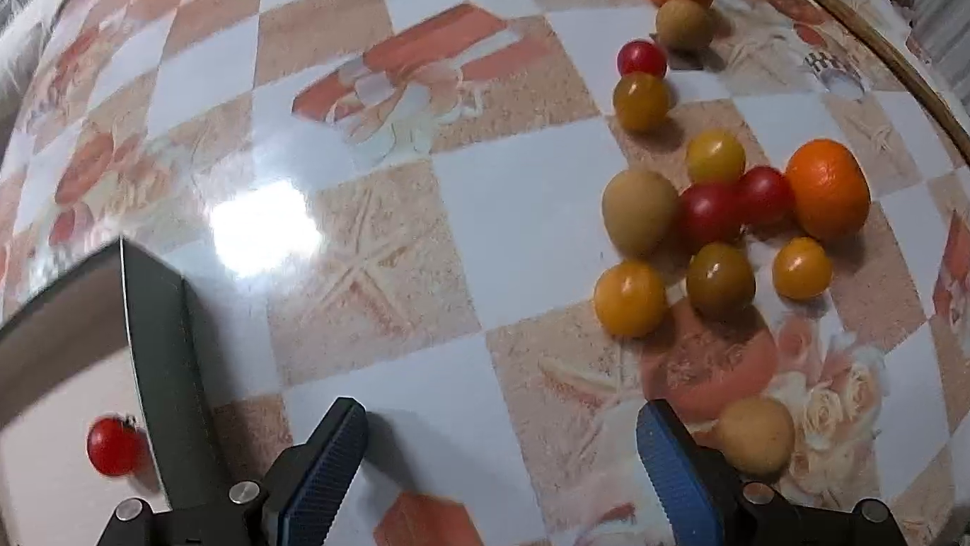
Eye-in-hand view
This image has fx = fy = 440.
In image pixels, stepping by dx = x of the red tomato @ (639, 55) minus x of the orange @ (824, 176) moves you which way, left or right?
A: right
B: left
B: left
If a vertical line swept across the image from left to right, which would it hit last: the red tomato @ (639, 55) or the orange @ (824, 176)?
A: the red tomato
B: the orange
B: the orange
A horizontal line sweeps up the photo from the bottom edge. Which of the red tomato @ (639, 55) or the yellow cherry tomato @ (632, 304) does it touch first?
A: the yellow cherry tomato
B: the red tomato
A: the yellow cherry tomato
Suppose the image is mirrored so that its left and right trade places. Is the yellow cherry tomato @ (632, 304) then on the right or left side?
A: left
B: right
A: left
